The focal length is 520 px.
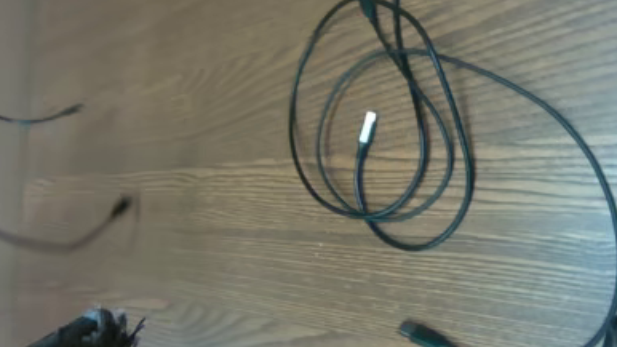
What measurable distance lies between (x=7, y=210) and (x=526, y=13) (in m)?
0.944

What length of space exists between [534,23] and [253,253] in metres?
0.360

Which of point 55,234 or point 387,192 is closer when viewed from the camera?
point 387,192

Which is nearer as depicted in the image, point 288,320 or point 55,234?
point 288,320

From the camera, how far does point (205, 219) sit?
24.65 inches

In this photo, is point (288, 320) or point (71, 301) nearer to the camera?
point (288, 320)

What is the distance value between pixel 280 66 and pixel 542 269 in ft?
1.092

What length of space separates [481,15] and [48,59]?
814mm

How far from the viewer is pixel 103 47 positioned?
0.827 m

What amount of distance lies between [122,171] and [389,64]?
456 millimetres

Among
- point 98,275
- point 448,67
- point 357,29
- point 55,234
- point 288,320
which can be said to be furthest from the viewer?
point 55,234

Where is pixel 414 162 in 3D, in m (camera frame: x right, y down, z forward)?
(0.091, -0.010, 0.435)

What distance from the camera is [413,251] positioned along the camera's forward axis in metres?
0.432

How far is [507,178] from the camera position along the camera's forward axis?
1.242ft

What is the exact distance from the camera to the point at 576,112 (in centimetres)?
34.6

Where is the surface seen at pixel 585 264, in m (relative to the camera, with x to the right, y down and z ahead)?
(0.190, 0.063, 0.337)

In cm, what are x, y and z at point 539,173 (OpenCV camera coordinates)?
(16.9, 0.0, 36.2)

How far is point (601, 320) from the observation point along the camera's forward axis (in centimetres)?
32.9

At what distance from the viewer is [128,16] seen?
0.780 metres

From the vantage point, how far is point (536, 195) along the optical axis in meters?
0.363

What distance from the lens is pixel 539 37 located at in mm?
365

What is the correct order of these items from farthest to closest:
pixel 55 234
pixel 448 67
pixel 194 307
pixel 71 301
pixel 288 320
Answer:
pixel 55 234, pixel 71 301, pixel 194 307, pixel 288 320, pixel 448 67

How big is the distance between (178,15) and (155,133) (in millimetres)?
158
